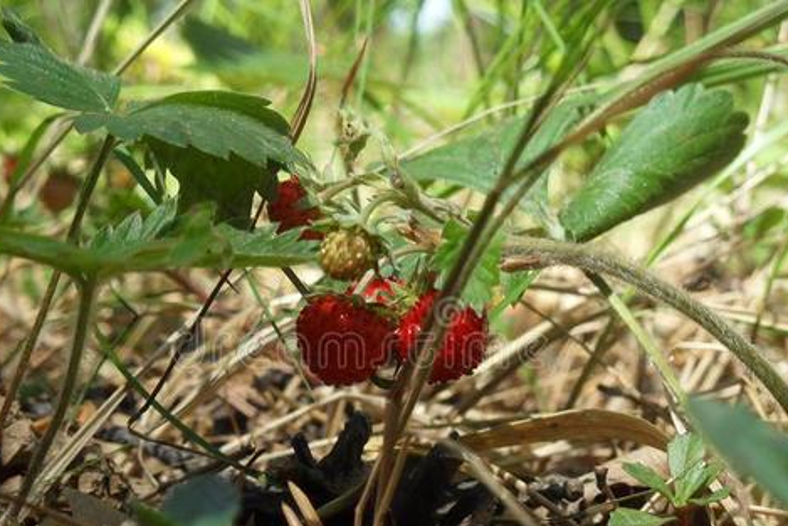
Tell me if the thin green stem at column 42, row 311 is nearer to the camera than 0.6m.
yes
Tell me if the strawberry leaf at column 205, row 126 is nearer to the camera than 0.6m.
yes
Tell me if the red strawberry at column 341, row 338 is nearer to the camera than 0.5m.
yes
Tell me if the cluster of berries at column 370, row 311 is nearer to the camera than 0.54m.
yes
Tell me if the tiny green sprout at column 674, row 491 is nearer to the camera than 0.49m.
yes
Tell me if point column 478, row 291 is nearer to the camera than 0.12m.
no
